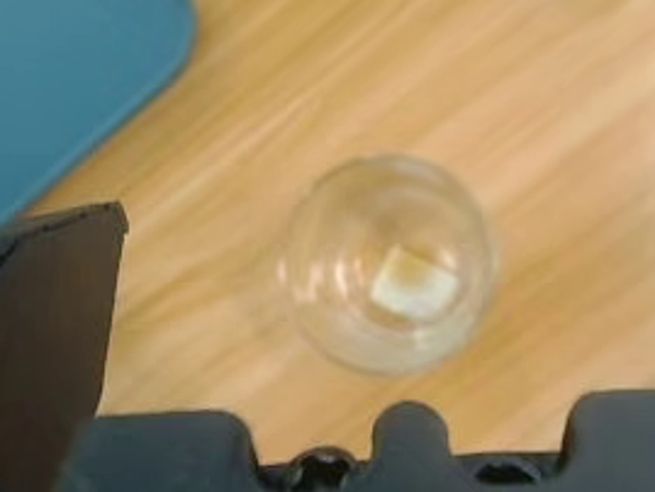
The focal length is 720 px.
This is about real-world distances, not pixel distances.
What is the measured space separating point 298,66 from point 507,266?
126 millimetres

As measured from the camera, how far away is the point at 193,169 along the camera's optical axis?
0.33m

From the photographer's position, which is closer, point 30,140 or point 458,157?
point 458,157

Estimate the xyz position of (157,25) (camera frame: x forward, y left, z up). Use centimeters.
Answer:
(33.2, 7.4, 9.7)

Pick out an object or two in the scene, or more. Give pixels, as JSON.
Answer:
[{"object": "glass", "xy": [383, 264]}]

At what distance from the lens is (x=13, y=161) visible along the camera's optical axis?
348 millimetres

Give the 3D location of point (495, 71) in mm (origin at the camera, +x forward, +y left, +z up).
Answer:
(301, -71, 74)

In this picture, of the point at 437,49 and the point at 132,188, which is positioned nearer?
the point at 437,49

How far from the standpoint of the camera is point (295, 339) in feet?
1.05

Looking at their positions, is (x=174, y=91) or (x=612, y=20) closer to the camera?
(x=612, y=20)

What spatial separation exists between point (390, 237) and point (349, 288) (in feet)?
0.09

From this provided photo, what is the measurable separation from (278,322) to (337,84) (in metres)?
0.11

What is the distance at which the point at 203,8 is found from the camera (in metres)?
0.33

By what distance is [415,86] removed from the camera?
1.013 ft

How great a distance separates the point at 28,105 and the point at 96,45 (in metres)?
0.04

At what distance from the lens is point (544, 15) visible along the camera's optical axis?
0.973ft

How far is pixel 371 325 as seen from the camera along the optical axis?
31.2 cm

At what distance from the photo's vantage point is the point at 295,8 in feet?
1.05
